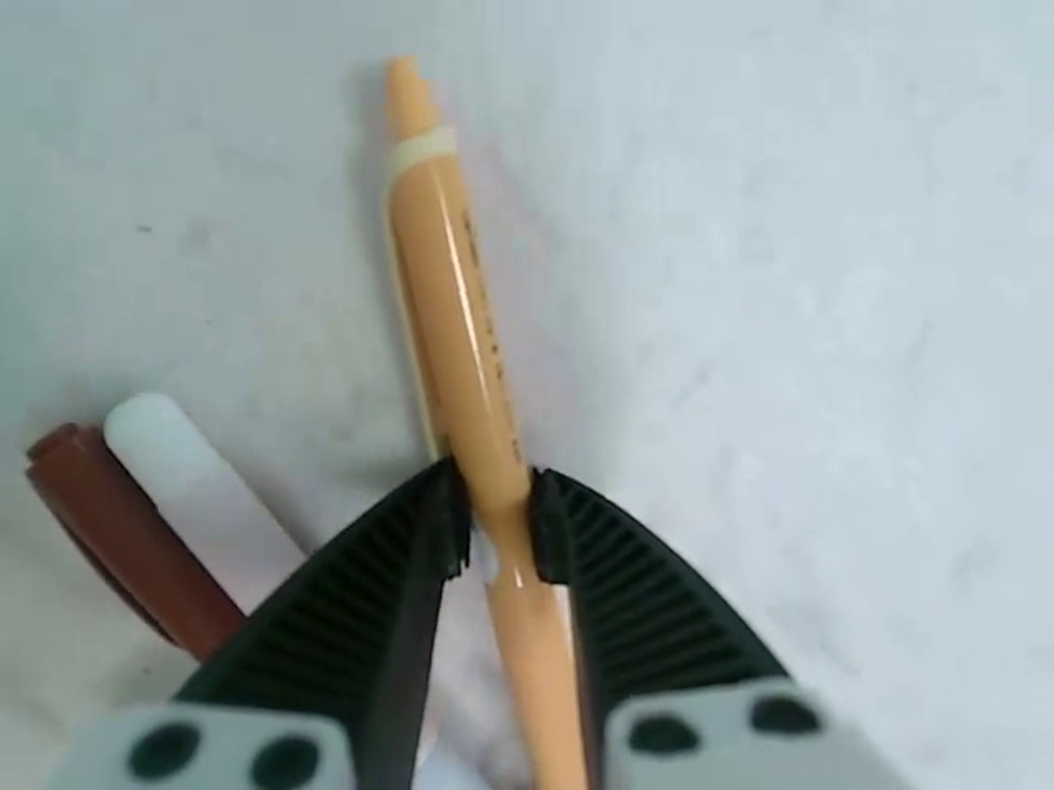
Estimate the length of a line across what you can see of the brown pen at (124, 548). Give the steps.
True size: about 1.5 cm
Endpoints: (95, 571), (163, 518)
Size in the image = sqrt((163 - 95)^2 + (571 - 518)^2) = 86 px
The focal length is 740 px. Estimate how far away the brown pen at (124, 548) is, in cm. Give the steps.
Distance from the camera = focal length * true size / size in the image = 740 * 1.5 / 86 = 12.9 cm
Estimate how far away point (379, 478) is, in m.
0.14
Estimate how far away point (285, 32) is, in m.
0.12
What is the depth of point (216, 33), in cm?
11.7
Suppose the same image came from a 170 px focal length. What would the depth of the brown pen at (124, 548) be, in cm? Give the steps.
Distance from the camera = focal length * true size / size in the image = 170 * 1.5 / 86 = 3.0 cm
